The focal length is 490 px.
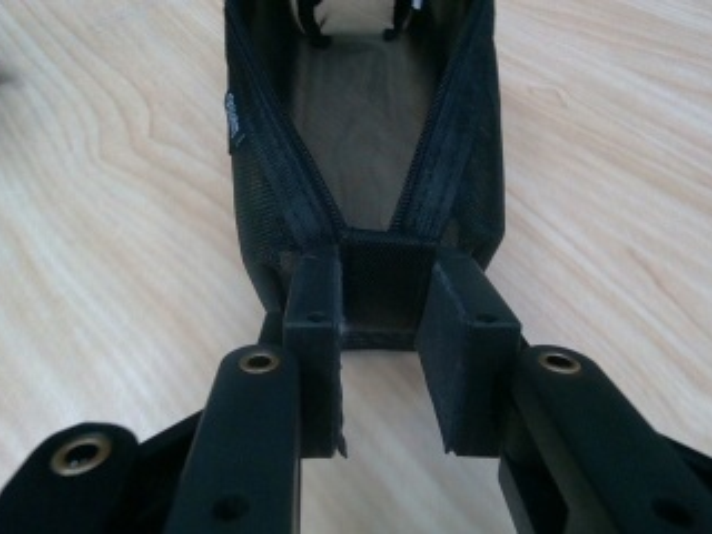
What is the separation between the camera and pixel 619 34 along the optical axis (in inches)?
10.89

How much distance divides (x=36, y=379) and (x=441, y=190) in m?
0.15

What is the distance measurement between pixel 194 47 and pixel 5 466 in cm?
23.0

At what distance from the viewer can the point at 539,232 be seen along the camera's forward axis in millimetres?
197

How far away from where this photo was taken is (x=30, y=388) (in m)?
0.16

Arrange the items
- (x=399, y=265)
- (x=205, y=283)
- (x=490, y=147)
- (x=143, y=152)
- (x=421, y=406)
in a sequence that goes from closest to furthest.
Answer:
(x=399, y=265) → (x=490, y=147) → (x=421, y=406) → (x=205, y=283) → (x=143, y=152)

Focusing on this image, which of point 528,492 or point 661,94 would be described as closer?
point 528,492

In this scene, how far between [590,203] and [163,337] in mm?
178

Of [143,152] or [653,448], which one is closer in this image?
[653,448]

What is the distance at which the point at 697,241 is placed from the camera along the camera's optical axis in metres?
0.19

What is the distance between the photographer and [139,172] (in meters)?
0.22

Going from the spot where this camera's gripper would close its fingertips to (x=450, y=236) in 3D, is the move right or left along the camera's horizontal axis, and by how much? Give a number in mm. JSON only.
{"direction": "right", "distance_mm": 17}

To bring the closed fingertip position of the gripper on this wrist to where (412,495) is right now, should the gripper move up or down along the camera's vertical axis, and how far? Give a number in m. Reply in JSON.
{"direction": "down", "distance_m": 0.060}

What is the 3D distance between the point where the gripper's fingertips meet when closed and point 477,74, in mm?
66

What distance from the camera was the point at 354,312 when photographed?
10.6 centimetres

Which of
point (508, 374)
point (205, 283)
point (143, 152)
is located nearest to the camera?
point (508, 374)

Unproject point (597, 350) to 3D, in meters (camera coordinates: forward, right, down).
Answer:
(0.168, 0.082, 0.028)

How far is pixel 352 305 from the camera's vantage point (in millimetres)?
105

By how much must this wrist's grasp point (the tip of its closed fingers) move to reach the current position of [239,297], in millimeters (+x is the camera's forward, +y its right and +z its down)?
(67, -47, 5)

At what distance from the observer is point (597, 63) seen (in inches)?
10.27

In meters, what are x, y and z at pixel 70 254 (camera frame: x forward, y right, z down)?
(0.192, -0.117, -0.005)

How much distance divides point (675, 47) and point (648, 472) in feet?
0.96

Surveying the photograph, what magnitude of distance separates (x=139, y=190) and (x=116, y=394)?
0.10 m

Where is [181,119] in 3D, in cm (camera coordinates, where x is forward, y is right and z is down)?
(23.9, -8.8, -7.5)

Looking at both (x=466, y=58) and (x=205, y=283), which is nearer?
(x=466, y=58)

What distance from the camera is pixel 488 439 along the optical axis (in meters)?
0.08

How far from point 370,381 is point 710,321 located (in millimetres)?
121
